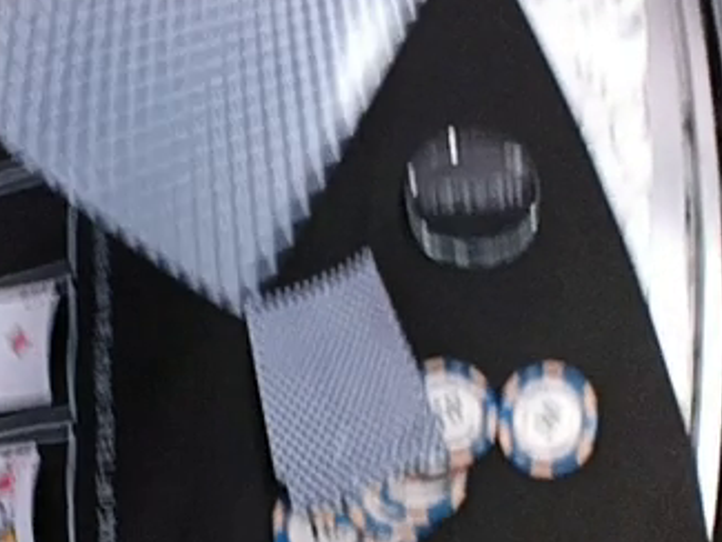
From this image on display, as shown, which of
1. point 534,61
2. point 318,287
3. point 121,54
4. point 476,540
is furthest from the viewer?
point 534,61

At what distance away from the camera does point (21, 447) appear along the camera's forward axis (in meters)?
0.308

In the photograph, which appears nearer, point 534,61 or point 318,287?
point 318,287

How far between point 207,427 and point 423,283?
10.8 cm

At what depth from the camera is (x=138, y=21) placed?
11.3 centimetres

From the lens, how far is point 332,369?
0.298 m

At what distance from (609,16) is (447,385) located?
220 millimetres

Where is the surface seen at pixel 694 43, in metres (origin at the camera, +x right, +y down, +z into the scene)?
(0.178, -0.117, 0.362)

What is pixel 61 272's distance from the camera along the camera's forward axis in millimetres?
353

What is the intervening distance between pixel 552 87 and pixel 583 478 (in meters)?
0.187

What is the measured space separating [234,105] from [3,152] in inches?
13.18

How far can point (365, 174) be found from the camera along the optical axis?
1.148 ft

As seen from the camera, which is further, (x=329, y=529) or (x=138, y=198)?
(x=329, y=529)

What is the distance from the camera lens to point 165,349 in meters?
0.324

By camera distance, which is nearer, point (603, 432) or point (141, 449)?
point (603, 432)

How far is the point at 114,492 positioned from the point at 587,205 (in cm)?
23.7

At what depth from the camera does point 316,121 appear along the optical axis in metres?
0.133

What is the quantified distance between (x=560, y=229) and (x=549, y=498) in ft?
0.376

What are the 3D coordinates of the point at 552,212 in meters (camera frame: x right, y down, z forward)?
(0.084, -0.025, 0.325)

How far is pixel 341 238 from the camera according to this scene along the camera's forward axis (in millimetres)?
336

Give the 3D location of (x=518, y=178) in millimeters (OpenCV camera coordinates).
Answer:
(71, -41, 334)

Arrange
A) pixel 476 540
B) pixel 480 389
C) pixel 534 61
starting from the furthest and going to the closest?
pixel 534 61
pixel 480 389
pixel 476 540

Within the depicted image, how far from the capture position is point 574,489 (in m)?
0.270
